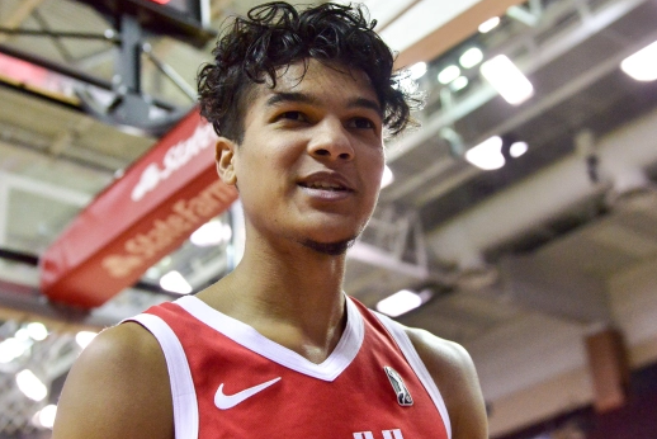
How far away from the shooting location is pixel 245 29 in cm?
161

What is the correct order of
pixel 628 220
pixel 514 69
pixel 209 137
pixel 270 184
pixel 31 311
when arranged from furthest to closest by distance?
pixel 628 220 > pixel 514 69 > pixel 31 311 > pixel 209 137 > pixel 270 184

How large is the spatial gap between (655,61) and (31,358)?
25.3ft

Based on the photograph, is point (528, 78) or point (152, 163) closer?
point (152, 163)

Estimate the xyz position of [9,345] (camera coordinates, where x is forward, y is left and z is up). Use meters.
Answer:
(10.36, 3.72, -1.48)

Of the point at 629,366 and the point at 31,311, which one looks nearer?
the point at 31,311

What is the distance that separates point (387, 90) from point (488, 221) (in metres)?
9.41

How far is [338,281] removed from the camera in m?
1.54

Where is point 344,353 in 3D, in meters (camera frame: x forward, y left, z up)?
(1.49, -0.03, -0.23)

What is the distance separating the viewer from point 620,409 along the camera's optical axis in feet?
39.8

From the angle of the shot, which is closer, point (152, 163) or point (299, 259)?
point (299, 259)

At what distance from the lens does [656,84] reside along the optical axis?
379 inches

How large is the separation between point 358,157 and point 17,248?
11.1m

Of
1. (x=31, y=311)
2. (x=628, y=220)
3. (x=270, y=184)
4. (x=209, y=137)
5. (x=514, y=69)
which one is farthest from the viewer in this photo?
(x=628, y=220)

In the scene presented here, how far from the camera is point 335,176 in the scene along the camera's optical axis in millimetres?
1419

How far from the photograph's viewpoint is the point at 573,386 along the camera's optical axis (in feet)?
44.5

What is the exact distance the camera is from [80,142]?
9.97 metres

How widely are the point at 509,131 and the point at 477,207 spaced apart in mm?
1386

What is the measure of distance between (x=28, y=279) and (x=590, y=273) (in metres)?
8.19

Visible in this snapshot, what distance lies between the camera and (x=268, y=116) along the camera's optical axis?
149 centimetres

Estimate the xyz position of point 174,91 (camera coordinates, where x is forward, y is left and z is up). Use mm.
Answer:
(9440, 1636, 1354)

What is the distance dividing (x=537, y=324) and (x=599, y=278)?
1.31m

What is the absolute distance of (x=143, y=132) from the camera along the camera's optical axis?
4.37 meters
